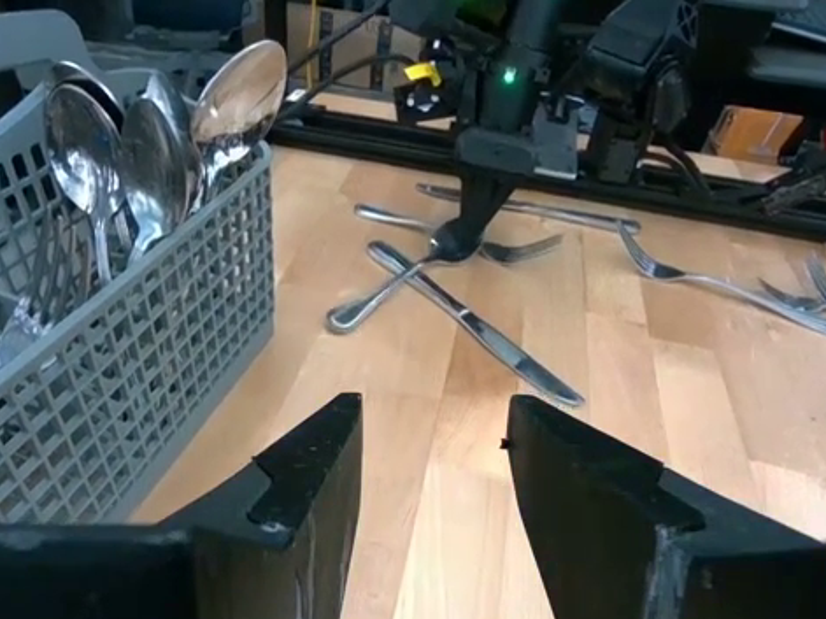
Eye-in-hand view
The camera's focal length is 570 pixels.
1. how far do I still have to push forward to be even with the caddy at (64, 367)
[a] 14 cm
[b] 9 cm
[b] 9 cm
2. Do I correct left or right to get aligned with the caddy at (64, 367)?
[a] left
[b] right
[a] left
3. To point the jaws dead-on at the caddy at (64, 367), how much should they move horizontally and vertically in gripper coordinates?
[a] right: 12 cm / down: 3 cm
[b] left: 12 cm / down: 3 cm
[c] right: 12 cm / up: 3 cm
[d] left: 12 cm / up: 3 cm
[b] left: 12 cm / down: 3 cm
